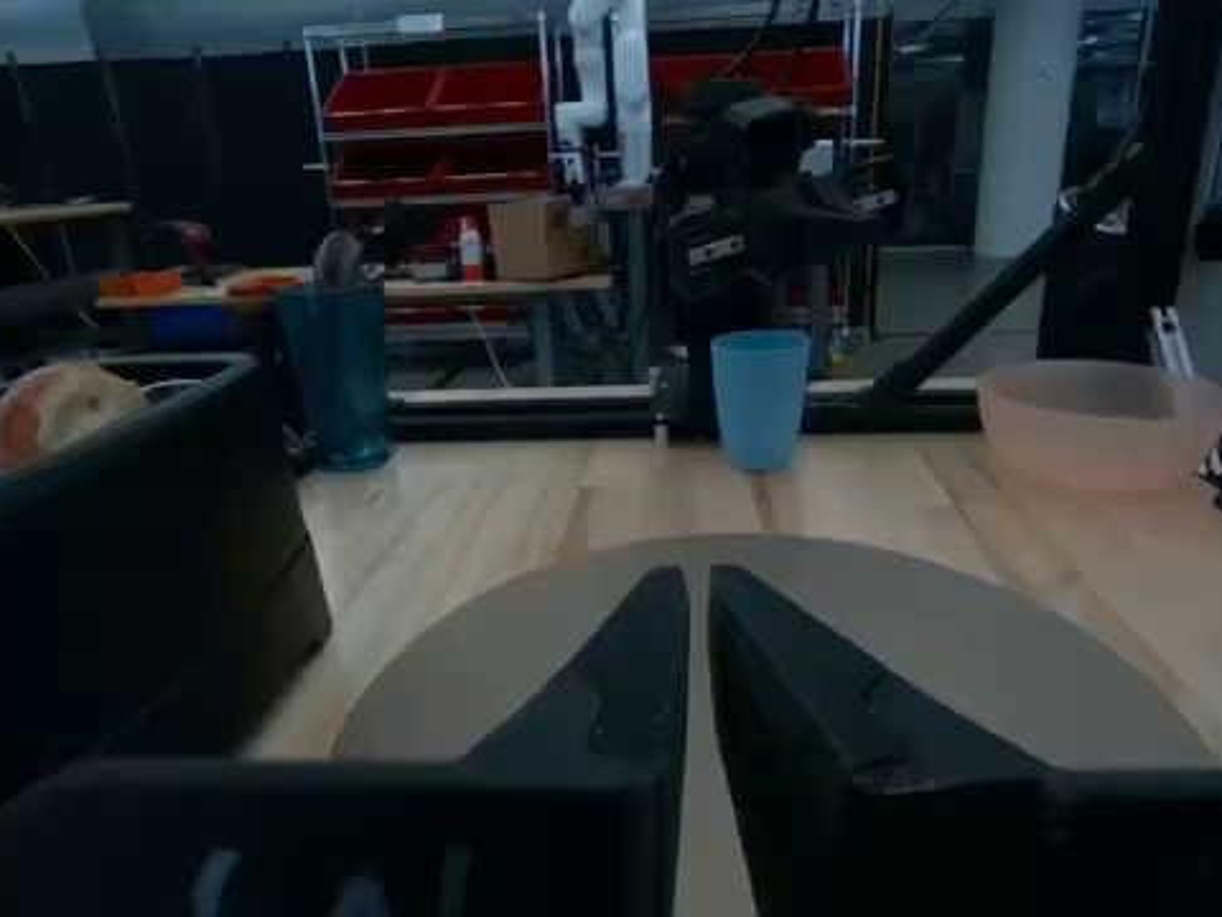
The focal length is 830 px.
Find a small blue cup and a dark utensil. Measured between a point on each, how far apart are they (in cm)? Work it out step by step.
Small blue cup: at (759, 398), depth ≈ 65.0 cm
Dark utensil: at (334, 261), depth ≈ 72.5 cm
Difference in the image plane ≈ 38.5 cm
Depth difference = 72.5 - 65.0 = 7.5 cm
Total distance = sqrt(difference in the image plane^2 + depth difference^2) = sqrt(38.5^2 + 7.5^2) = 39.2 cm
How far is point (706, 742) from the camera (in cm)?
36.3
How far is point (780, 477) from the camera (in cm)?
66.5
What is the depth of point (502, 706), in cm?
39.6
